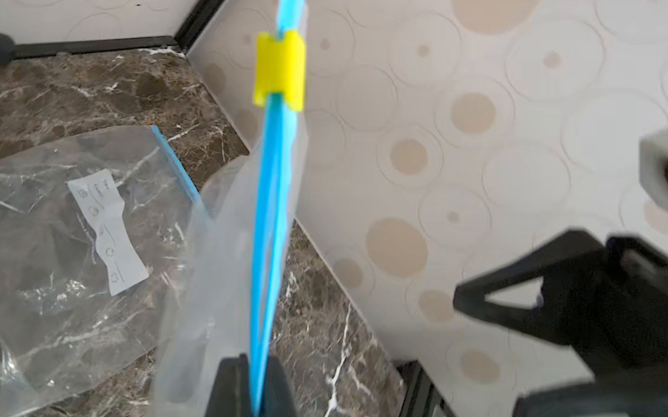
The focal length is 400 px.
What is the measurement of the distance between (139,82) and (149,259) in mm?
284

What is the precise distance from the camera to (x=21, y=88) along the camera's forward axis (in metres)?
0.424

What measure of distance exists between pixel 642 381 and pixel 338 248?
61.6 cm

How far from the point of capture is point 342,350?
678 millimetres

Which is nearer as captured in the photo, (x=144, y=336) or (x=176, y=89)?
(x=144, y=336)

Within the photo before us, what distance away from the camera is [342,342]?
688 millimetres

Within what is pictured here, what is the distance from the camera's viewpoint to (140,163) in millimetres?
516

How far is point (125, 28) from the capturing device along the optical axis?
23.85 inches

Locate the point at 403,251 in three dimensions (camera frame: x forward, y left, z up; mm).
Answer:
(756, -110, -64)

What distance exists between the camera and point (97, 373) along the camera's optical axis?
38.0 centimetres

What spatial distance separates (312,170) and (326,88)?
0.149 meters

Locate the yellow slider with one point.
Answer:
(278, 73)

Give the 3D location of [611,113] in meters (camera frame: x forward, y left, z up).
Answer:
(0.581, -0.339, 0.120)

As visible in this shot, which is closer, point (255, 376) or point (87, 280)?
point (255, 376)

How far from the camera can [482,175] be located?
0.664 meters

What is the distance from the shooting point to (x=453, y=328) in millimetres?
774

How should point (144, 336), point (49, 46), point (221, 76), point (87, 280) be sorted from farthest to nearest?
point (221, 76) > point (49, 46) > point (144, 336) > point (87, 280)

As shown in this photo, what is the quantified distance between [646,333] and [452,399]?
0.637m
